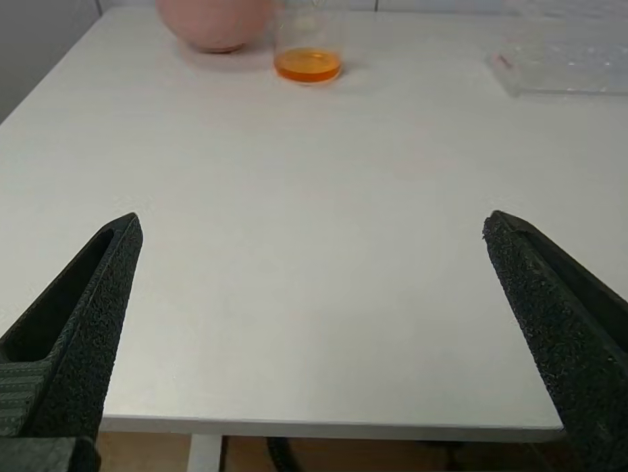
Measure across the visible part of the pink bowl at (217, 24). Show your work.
Actual size ≈ 10.9 cm
Opposite edges: (166, 26), (265, 26)
Size in the image = 265 − 166 = 99 px
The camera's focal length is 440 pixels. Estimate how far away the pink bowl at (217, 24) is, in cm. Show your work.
Depth = focal length × actual size ÷ size in the image = 440 × 10.9 ÷ 99 = 48.4 cm
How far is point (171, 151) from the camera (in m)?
0.369
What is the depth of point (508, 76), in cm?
46.3
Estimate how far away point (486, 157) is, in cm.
36.5
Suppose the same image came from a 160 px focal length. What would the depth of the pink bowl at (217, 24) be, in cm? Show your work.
Depth = focal length × actual size ÷ size in the image = 160 × 10.9 ÷ 99 = 17.6 cm
